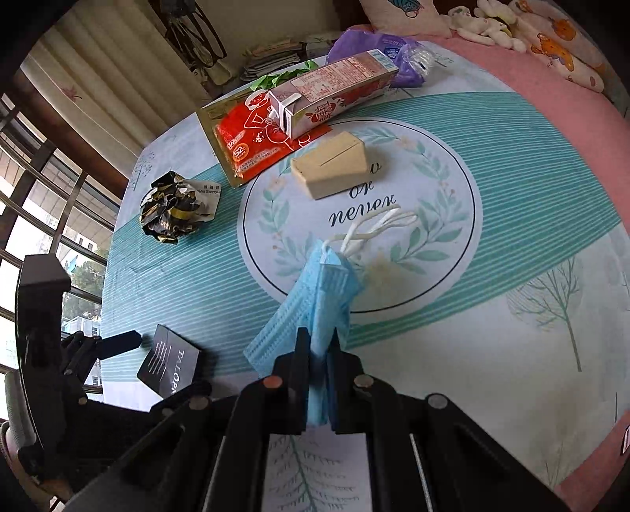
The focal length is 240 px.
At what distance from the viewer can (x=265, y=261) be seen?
0.587 feet

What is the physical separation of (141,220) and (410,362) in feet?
0.802

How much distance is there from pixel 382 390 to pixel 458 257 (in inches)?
4.35

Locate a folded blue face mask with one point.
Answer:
(315, 299)

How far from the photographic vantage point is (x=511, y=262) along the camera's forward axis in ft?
0.416

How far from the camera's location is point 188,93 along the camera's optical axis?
52.7 cm

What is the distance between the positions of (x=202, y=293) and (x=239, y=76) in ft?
3.373

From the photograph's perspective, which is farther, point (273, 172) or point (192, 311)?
point (273, 172)

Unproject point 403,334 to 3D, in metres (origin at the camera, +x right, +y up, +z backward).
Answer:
(0.053, -0.038, -0.135)

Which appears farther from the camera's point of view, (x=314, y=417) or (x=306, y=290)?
(x=306, y=290)

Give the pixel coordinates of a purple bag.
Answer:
[358, 45]

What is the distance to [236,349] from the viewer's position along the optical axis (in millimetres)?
160

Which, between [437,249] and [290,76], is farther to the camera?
[290,76]

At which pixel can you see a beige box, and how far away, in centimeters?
(331,169), 16.2 centimeters

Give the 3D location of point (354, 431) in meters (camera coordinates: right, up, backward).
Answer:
(0.012, -0.052, -0.065)

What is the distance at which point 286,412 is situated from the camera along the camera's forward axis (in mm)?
71

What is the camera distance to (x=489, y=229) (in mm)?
139

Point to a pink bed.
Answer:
(551,79)

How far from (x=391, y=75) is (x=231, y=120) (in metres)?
0.185

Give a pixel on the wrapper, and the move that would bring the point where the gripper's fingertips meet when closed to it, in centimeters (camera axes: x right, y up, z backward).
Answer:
[173,209], offset (-11.9, 8.8, -4.1)

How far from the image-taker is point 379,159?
0.608 ft

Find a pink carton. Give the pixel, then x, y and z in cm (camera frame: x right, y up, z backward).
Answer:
(335, 91), at (1.7, 16.0, -17.0)

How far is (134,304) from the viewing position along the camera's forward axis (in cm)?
21.0
